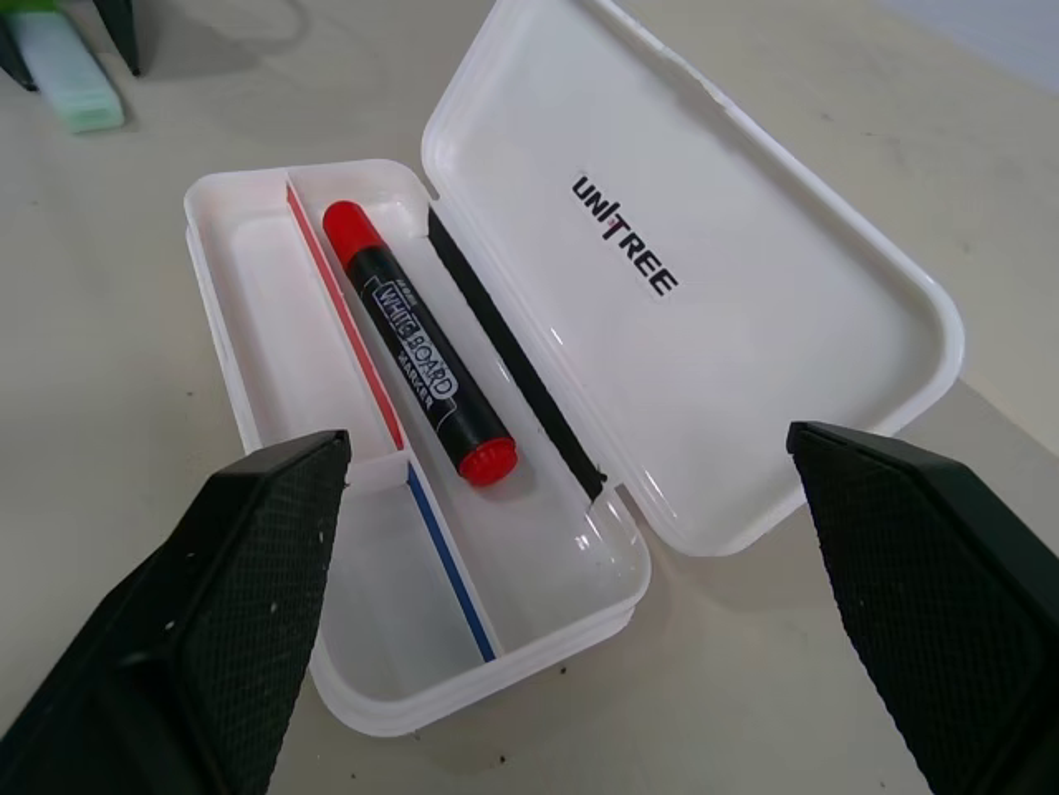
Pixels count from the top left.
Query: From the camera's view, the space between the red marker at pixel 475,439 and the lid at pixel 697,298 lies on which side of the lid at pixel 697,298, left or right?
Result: left
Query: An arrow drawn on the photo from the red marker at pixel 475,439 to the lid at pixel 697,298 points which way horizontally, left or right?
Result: right
